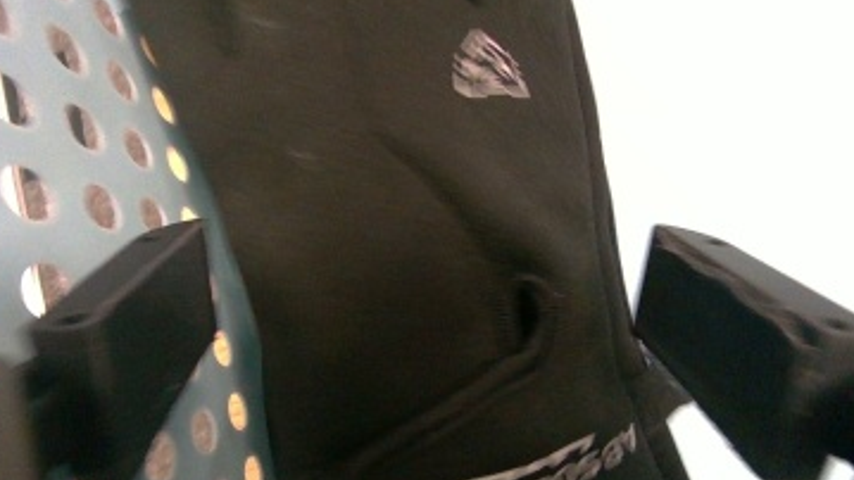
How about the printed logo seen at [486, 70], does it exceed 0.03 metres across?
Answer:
no
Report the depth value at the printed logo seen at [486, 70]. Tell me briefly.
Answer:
Approximately 0.106 metres.
